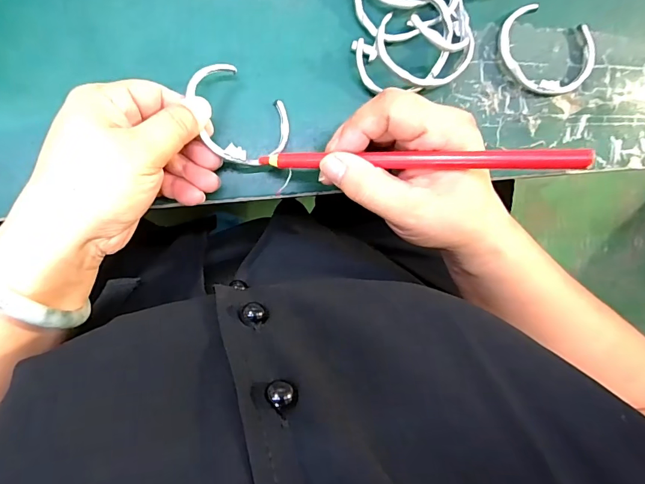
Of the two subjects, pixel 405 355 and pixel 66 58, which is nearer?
pixel 405 355

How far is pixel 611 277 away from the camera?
1.168 m

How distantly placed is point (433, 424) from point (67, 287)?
0.181 meters

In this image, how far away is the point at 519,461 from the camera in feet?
0.468

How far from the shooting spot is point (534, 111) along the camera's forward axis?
29.4 cm

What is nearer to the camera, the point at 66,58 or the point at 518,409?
the point at 518,409

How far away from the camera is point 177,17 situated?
249 millimetres

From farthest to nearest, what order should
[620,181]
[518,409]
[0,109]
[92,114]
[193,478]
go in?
[620,181] > [0,109] > [92,114] > [518,409] > [193,478]

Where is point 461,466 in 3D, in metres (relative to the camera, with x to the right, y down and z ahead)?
(0.045, 0.074, 0.140)

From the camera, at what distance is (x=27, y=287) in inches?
6.87

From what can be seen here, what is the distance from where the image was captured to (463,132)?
0.695ft

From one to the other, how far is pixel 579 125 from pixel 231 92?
0.243 m

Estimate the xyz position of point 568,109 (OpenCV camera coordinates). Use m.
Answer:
(0.169, -0.093, 0.301)

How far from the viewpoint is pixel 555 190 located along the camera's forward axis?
1.103 meters

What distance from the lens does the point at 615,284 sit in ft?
3.828

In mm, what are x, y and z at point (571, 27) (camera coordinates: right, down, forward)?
(169, -147, 296)

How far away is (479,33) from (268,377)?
10.52 inches

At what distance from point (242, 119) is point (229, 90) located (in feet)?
0.067

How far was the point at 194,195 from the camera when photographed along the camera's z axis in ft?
0.766

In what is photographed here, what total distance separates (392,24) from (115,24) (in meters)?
0.178

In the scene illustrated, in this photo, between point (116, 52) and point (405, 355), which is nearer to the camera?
point (405, 355)

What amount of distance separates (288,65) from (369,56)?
0.174 feet

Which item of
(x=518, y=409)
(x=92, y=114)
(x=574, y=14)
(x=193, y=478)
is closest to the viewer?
(x=193, y=478)
